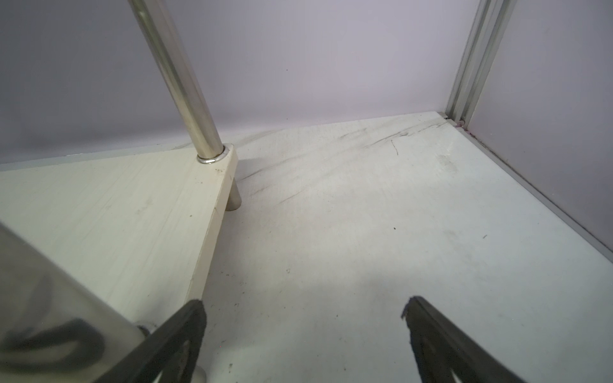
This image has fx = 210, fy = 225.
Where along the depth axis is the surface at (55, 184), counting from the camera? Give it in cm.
20
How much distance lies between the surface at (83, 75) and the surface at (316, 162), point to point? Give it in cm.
40
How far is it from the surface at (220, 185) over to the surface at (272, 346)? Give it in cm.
12
